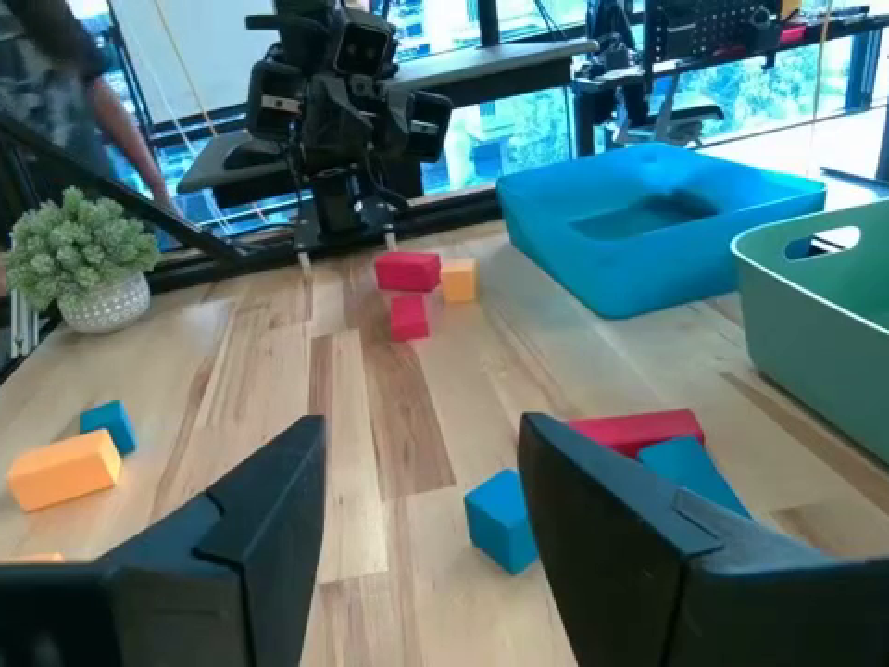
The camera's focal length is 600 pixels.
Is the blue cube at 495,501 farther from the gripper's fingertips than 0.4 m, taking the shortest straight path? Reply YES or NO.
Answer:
NO
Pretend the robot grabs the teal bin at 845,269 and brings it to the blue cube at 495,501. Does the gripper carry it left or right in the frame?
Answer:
left
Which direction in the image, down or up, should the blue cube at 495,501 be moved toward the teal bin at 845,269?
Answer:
up
